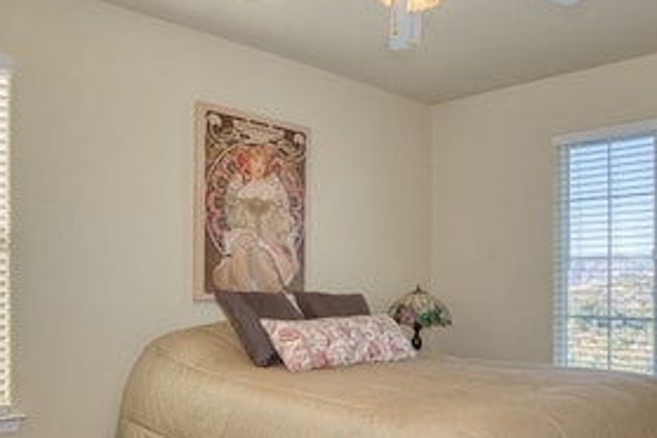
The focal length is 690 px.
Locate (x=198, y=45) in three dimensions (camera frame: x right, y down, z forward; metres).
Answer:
(-0.67, -0.87, 3.70)

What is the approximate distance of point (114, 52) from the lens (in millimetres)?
3375

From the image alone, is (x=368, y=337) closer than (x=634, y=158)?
Yes

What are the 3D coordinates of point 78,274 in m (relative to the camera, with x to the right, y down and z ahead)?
(-1.14, 0.26, 3.16)

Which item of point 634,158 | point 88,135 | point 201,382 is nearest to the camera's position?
point 201,382

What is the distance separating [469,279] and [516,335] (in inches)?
20.3

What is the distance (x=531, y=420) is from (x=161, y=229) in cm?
214

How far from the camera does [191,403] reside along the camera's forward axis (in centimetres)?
272

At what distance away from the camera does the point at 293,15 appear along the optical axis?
3.44 m

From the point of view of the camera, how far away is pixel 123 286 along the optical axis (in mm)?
3313

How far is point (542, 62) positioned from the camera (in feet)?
13.3

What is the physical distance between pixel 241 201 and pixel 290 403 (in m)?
1.67

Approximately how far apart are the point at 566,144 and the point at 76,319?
9.68 ft

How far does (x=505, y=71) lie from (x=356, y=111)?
936 mm

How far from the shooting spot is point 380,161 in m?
4.62

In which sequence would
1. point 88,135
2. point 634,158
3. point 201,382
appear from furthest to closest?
point 634,158 > point 88,135 > point 201,382

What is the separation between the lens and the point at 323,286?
4.18 metres

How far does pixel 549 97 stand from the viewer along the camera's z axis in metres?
4.35

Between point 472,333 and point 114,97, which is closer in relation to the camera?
point 114,97

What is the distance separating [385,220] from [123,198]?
6.09 feet

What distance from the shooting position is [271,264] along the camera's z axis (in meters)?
3.89

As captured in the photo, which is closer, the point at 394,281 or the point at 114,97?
the point at 114,97

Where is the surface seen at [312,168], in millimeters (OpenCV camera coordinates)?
(-96, -284, 4175)
